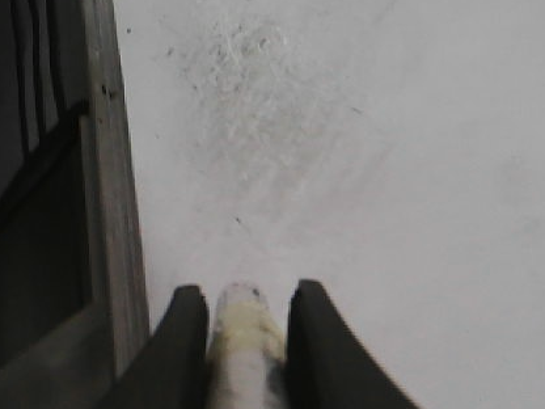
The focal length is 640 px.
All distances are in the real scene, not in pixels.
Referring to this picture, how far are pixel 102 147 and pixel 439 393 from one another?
0.204 metres

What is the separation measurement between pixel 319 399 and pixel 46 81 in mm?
508

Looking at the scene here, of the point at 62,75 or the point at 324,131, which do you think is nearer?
the point at 324,131

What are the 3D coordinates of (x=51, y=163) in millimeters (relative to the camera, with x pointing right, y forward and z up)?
(-193, 553, 36)

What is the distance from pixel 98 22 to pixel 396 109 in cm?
18.6

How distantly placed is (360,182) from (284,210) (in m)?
0.038

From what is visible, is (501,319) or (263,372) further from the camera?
(501,319)

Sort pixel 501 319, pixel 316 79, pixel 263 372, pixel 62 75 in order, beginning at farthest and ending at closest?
pixel 62 75 → pixel 316 79 → pixel 501 319 → pixel 263 372

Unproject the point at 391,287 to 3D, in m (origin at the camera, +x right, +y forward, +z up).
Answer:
(0.051, 0.286, -0.036)

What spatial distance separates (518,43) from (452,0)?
0.040 m

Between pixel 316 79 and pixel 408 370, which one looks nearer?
pixel 408 370

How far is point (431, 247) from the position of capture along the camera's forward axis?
0.287m

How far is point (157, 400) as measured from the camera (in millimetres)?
77

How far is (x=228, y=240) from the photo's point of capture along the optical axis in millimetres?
313

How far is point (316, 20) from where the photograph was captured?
34.0 centimetres

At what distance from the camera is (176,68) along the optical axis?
0.353 metres

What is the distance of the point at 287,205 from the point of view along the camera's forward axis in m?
0.310

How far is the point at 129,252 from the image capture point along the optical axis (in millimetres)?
320

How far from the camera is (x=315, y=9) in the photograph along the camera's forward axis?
0.342 metres

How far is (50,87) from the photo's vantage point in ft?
1.709

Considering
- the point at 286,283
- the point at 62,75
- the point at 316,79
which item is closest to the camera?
the point at 286,283

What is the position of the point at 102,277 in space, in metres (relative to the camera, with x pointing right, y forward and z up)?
(-0.087, 0.329, -0.037)

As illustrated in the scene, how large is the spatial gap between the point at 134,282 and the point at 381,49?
6.68 inches
